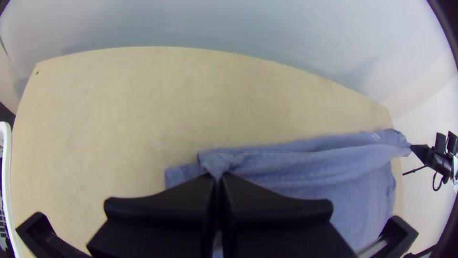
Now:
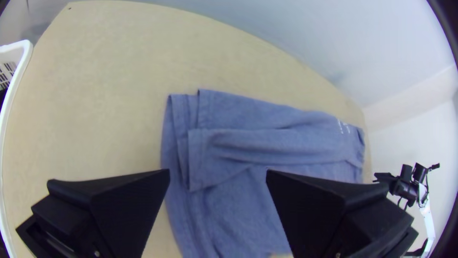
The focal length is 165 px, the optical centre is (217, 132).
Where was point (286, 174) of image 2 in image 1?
on the gripper
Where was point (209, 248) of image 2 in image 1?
out of view
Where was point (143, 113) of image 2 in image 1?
hidden
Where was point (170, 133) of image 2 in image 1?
hidden
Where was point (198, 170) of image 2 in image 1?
out of view
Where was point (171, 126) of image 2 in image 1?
hidden
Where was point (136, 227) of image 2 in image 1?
on the gripper
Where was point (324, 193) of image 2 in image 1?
on the gripper
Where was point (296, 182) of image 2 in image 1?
on the gripper
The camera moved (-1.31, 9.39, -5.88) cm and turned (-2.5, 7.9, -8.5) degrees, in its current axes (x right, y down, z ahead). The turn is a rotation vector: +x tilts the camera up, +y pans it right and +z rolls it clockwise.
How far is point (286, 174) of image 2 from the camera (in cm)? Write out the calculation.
In image 1: it moves with the camera, so can't triangulate
Depth by eye ~ 8.3 cm
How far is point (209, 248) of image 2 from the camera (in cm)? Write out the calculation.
In image 1: out of view, so can't triangulate
Depth by eye ~ 16.3 cm
